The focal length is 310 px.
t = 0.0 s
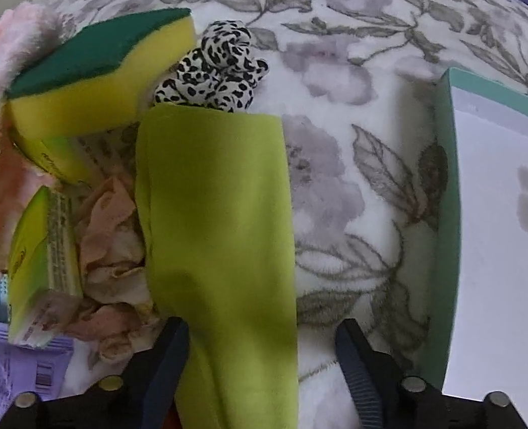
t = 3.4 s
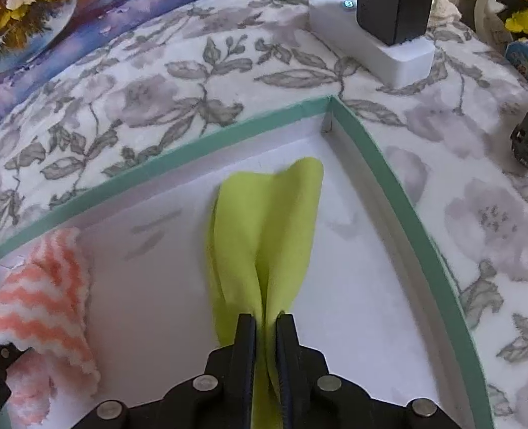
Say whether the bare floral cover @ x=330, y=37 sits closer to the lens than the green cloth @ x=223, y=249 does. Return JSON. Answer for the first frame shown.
{"result": false}
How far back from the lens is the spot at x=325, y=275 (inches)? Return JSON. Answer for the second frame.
{"result_in": 6.1}
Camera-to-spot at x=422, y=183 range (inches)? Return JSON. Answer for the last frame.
{"result_in": 6.7}
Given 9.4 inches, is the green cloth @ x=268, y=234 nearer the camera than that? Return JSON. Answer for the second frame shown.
{"result": true}
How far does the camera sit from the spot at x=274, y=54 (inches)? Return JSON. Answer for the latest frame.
{"result_in": 9.4}
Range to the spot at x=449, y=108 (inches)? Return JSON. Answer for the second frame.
{"result_in": 7.5}
